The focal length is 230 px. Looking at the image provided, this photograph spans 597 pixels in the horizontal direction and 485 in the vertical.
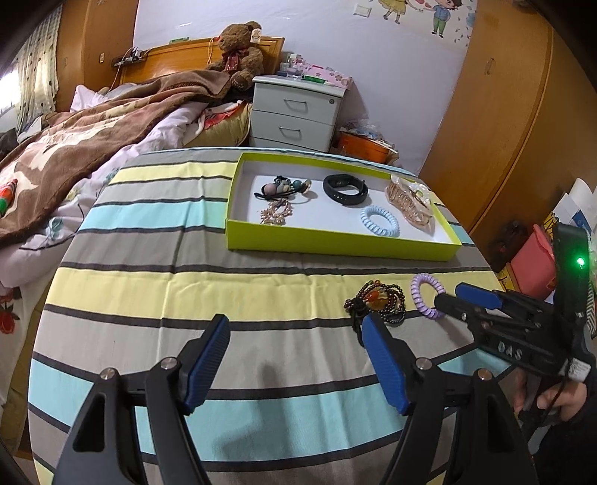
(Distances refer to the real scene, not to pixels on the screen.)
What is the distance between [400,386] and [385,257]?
7.43 inches

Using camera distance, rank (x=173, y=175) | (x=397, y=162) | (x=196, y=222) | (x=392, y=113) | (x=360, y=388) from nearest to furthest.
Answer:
(x=360, y=388) < (x=196, y=222) < (x=173, y=175) < (x=392, y=113) < (x=397, y=162)

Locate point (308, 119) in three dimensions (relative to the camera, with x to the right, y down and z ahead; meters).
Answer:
(0.057, -0.604, 0.884)

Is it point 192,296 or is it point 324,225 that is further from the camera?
point 324,225

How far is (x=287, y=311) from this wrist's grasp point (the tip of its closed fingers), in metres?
0.049

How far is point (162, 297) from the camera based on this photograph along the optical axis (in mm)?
162

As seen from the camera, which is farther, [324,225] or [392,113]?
[392,113]

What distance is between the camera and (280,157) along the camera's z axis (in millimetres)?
294

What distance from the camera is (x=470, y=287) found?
0.191m

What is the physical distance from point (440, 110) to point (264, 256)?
1512 mm

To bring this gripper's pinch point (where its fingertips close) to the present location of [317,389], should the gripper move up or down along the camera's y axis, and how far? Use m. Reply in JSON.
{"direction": "down", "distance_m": 0.057}

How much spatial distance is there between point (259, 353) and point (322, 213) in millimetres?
177

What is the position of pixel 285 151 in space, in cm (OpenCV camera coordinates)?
(-1.7, -18.6, 37.5)

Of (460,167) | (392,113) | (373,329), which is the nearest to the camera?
(373,329)

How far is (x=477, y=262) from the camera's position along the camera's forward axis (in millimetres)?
277

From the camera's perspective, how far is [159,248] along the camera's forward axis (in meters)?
0.194

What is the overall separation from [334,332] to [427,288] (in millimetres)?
127

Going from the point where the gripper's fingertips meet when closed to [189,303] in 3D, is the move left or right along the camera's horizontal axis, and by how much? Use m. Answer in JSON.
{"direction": "left", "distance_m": 0.083}

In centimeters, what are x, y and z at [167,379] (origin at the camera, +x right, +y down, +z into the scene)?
(-4.5, 4.3, 6.3)

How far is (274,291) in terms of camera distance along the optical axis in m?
0.189

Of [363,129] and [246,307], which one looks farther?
[363,129]

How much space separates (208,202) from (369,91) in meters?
1.347

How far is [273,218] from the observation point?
0.244 m

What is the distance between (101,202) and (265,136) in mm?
918

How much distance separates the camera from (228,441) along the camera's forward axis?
10.5 centimetres

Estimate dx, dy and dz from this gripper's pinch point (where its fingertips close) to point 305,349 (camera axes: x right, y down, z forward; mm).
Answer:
(8, 33, 30)

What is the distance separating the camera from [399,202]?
0.305 metres
